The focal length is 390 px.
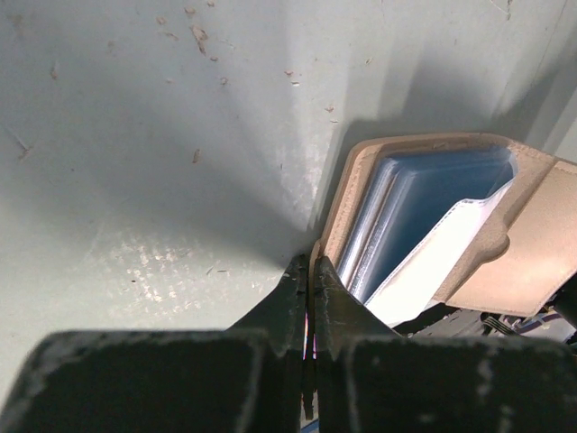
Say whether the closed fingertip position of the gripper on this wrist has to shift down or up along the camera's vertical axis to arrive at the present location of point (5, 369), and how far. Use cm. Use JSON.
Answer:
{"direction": "down", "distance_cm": 2.5}

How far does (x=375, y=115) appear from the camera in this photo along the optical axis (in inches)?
4.74

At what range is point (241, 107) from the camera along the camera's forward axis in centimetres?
9.9

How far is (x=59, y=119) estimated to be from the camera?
0.08 m

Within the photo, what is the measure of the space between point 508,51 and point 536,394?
5.36 inches

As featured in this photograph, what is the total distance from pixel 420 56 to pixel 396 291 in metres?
0.11

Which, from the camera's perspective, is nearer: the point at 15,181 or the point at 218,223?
the point at 15,181

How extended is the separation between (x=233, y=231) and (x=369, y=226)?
0.05m

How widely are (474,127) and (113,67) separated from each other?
12.9cm

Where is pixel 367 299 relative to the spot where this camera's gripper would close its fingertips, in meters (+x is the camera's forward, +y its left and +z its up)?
(0.023, -0.026, -0.018)

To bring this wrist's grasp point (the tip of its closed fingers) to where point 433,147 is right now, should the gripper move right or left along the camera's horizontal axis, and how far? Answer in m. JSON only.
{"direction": "right", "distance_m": 0.043}

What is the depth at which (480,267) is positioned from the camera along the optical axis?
0.19 metres

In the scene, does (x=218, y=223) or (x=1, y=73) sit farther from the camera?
(x=218, y=223)

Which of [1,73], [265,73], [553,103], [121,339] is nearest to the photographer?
[121,339]

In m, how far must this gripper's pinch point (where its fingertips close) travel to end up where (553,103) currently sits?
0.13

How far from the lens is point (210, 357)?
1.32 inches

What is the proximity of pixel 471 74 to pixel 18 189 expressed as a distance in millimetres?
135

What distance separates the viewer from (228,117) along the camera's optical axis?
9.9 cm

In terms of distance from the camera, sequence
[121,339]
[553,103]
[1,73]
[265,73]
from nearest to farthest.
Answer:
[121,339], [1,73], [265,73], [553,103]

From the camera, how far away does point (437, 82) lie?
124 mm

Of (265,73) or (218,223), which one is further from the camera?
(218,223)

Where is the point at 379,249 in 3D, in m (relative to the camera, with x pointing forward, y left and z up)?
(0.150, -0.036, -0.013)

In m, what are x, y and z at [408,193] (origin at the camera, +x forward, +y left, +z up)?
(0.134, -0.043, 0.008)

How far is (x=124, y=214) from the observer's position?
0.337ft

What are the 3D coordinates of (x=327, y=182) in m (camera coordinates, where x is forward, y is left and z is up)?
(0.130, -0.013, 0.011)

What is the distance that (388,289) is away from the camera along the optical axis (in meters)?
0.17
